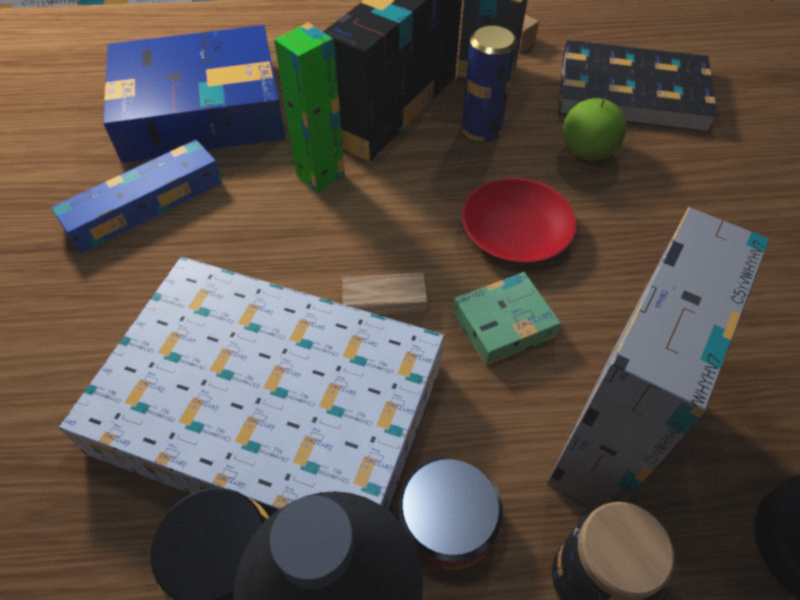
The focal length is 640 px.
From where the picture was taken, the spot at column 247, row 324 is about 23.4 inches away.
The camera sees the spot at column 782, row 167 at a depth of 31.7 inches.
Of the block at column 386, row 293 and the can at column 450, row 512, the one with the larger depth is the block.
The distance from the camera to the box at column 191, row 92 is 31.0 inches.
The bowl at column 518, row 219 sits 29.4 inches from the camera.
